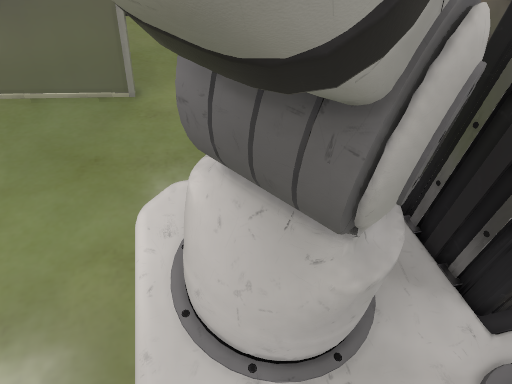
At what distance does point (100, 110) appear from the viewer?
2.239 metres

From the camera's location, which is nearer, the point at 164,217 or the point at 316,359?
the point at 316,359

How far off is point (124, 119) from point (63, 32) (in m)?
0.606

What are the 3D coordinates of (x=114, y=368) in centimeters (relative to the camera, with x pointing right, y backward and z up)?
(-47.1, -111.3, -58.7)

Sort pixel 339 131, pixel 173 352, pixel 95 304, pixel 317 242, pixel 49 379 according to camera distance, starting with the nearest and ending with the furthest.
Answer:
pixel 339 131 < pixel 317 242 < pixel 173 352 < pixel 49 379 < pixel 95 304

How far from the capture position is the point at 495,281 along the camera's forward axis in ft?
0.853

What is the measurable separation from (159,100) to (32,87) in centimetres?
80.6

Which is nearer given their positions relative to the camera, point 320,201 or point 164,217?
point 320,201

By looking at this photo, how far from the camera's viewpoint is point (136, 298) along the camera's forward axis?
0.251 metres

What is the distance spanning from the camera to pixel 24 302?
4.066 ft

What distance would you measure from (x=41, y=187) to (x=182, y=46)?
6.249 feet

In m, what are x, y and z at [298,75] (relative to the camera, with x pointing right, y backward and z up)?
(0.009, -0.072, 0.025)

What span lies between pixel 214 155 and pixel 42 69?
2.521 m

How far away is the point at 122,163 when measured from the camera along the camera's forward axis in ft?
6.141

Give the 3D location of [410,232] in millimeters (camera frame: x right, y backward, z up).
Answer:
(151, -326, -40)

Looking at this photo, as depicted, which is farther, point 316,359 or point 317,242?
point 316,359

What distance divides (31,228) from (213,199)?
1.612 m

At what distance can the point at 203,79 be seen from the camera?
0.134m

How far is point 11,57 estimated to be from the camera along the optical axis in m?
2.061

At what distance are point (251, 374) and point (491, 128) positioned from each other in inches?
9.72

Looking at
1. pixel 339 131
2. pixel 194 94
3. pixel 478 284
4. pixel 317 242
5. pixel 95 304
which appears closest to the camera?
pixel 339 131

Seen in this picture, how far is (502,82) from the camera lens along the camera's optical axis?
236mm

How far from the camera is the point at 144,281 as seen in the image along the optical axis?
10.09 inches
